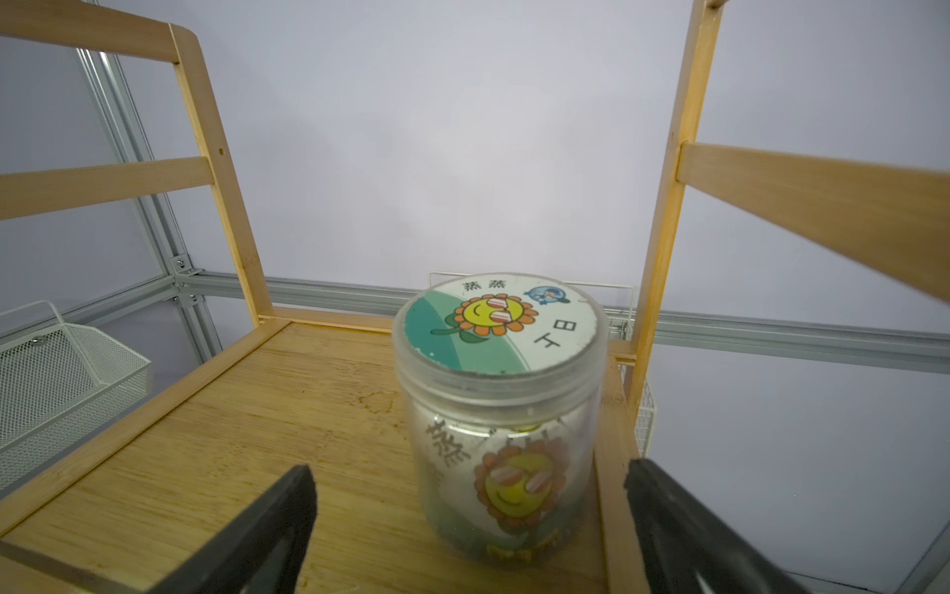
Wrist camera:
[request] How far is the seed container at (497, 412) to the shelf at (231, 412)? (Unit: cm)
[reply] 19.4 cm
[request] What gripper opening do I need for the seed container? (Unit: cm)
[reply] 6.7 cm
[request] Depth comparison between the shelf and the seed container: which is farther?
[reply] the shelf
